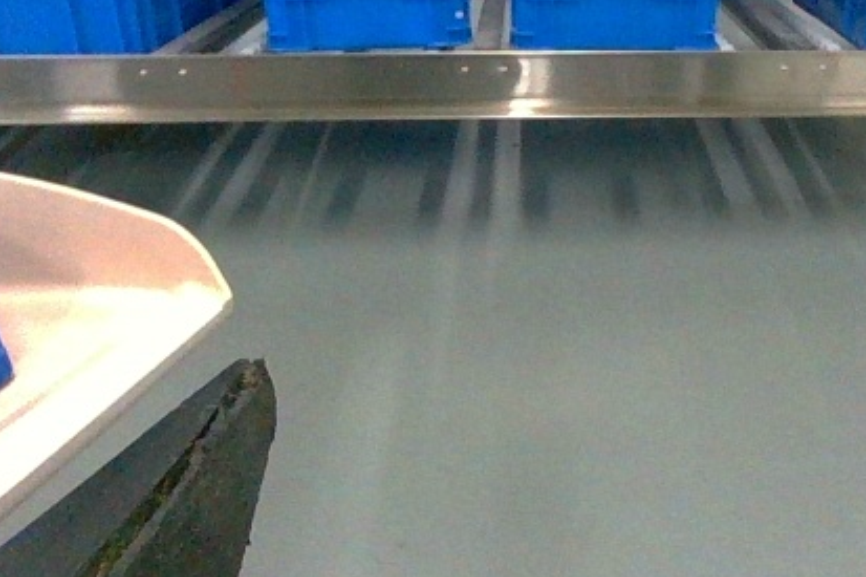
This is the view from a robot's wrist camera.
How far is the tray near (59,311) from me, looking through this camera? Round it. 12 inches
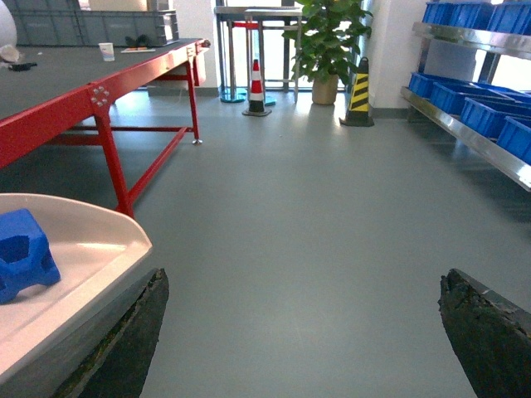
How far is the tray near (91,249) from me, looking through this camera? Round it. 12 inches
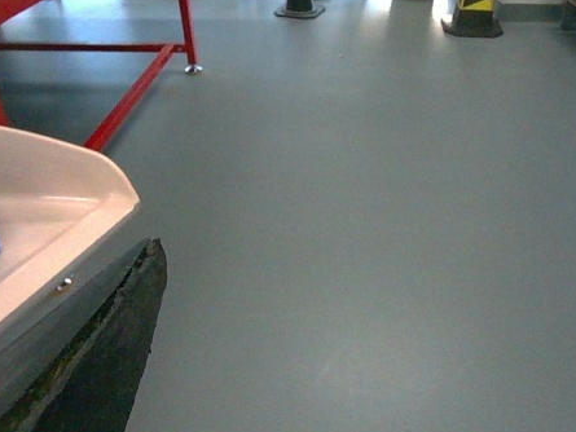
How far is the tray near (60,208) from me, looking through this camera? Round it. 12 inches
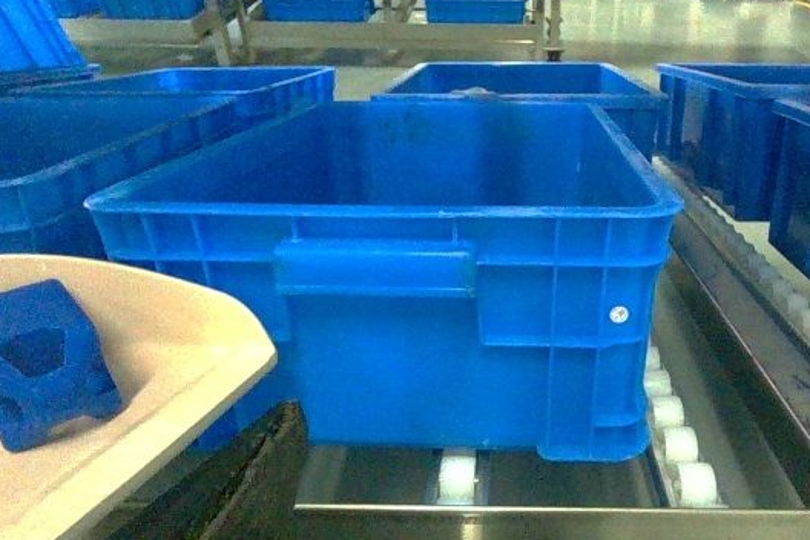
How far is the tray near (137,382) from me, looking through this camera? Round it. 13 inches
